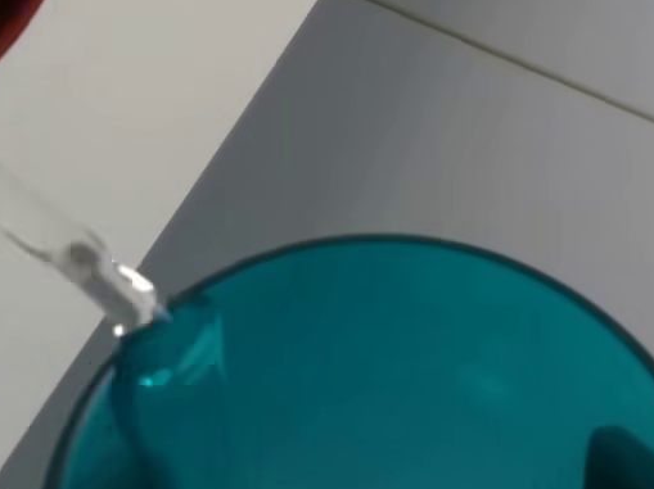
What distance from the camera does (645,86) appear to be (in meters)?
0.461

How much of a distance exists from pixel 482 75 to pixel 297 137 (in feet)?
0.392

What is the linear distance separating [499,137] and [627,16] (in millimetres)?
110

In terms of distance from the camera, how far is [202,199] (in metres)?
0.489

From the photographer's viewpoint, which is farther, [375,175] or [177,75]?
[375,175]

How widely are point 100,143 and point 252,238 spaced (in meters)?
0.175

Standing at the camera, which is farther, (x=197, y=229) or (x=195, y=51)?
(x=197, y=229)

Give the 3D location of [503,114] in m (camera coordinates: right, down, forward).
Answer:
(0.106, -0.078, 0.466)

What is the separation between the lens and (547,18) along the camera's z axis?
480 millimetres

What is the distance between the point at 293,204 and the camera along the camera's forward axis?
0.479 metres

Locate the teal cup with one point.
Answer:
(384, 410)

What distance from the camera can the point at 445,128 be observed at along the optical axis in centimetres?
47.0

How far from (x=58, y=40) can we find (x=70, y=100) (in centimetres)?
2.5

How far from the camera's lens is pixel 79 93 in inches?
11.40

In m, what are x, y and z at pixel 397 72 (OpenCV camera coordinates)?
(0.044, -0.106, 0.482)

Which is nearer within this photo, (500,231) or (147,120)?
(147,120)

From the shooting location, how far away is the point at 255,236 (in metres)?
0.479

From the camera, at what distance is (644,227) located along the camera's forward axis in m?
0.440
